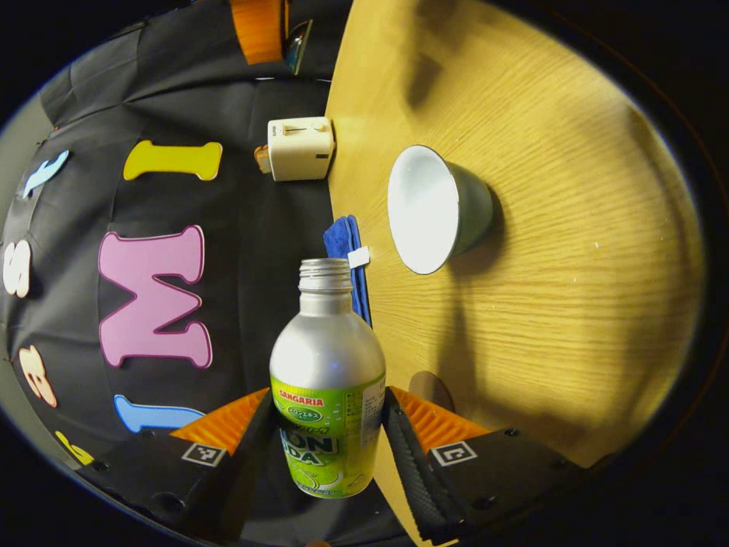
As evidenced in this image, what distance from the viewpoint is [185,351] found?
1.444ft

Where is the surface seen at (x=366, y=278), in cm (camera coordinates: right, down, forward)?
(0.3, 0.9, 39.1)

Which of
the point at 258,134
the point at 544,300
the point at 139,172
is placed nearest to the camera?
the point at 544,300

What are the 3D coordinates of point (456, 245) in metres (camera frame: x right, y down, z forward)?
(0.039, -0.013, 0.099)

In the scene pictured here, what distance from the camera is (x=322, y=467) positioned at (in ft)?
0.308

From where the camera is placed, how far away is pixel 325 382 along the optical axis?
0.095 metres

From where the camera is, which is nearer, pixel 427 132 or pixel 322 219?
pixel 427 132

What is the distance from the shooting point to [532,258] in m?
0.097

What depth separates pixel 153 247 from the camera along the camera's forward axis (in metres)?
0.452

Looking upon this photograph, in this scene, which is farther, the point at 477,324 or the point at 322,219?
the point at 322,219

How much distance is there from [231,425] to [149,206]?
2.325 ft

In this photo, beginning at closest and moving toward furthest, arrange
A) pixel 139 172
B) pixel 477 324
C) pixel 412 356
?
1. pixel 477 324
2. pixel 412 356
3. pixel 139 172

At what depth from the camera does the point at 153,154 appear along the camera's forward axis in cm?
49.6

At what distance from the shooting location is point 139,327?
399 mm

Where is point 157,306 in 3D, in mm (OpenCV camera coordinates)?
(-473, 86, 433)

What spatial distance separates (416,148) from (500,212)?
0.183 ft

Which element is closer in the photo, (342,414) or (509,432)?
(509,432)

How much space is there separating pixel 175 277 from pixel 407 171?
1.908 ft

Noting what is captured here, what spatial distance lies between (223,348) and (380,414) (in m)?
0.502

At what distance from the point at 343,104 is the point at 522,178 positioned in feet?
1.674

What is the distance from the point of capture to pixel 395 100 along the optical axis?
0.684 ft

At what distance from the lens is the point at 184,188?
522 millimetres

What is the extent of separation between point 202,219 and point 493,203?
64.0 centimetres
